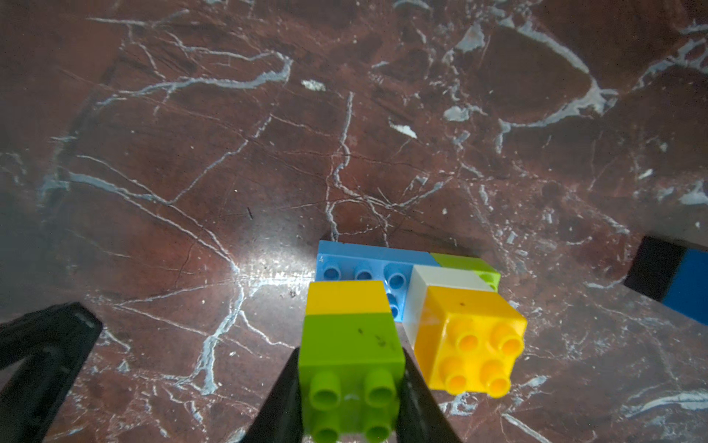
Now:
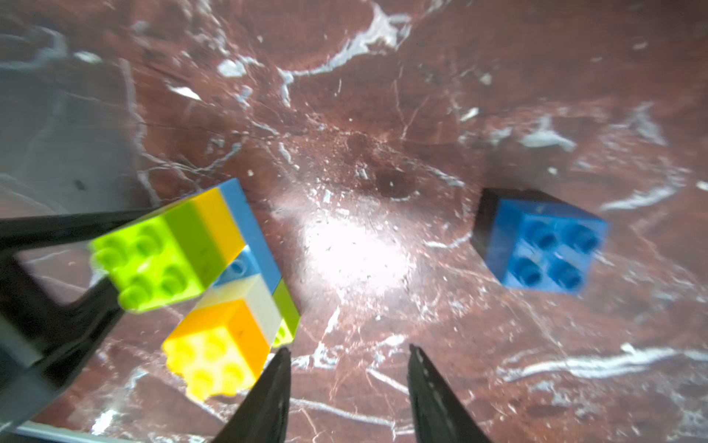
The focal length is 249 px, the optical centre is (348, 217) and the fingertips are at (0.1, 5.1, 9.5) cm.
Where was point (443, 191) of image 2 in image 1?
[612, 237]
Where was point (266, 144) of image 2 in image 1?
[468, 185]
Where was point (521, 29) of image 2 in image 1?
[696, 112]
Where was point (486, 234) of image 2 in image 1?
[641, 277]
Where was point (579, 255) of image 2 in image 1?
out of view
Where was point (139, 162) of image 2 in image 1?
[330, 193]
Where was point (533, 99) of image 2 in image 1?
[694, 166]
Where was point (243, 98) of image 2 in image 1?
[459, 142]
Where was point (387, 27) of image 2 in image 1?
[598, 97]
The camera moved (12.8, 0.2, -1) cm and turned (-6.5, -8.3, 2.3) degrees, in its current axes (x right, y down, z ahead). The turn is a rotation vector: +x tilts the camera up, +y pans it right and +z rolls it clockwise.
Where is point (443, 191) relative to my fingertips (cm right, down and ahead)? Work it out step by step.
In image 1: (612, 237)
Lens distortion: small
Corrected for the turn = (612, 237) rotated by (6.5, 8.3, -2.3) degrees = (703, 196)
Disparity in x = 703 - 443 = 260 px
Pixels from centre = 703 - 348 = 355 px
Depth = (focal length · move right - pixels from centre · move ahead) / disparity = (249 · 12.8 - 355 · (-1)) / 260 = (3187.2 - (-355)) / 260 = 3542.2 / 260 = 13.6 cm
Right of the camera = (x - centre x) · depth / focal length = (443 - 348) · 13.6 / 249 = 5.2 cm
Down from the camera = (y - centre y) · depth / focal length = (191 - 217) · 13.6 / 249 = -1.4 cm
Offset = (right, down, depth) - fingertips = (5.2, -1.4, 13.6) - (0.1, 5.1, 9.5) = (5.1, -6.5, 4.1) cm
Between the fingers? no
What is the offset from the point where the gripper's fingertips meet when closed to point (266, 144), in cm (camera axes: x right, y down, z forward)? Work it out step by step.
In image 1: (468, 185)
Lens distortion: small
Corrected for the turn = (468, 185) rotated by (6.5, 8.3, -2.3) degrees = (518, 145)
Disparity in x = 518 - 266 = 252 px
Pixels from centre = 518 - 348 = 170 px
Depth = (focal length · move right - pixels from centre · move ahead) / disparity = (249 · 12.8 - 170 · (-1)) / 252 = (3187.2 - (-170)) / 252 = 3357.2 / 252 = 13.3 cm
Right of the camera ≈ -4.4 cm
Down from the camera ≈ -3.6 cm
Offset = (right, down, depth) - fingertips = (-4.4, -3.6, 13.3) - (0.1, 5.1, 9.5) = (-4.5, -8.7, 3.8) cm
Between the fingers? no
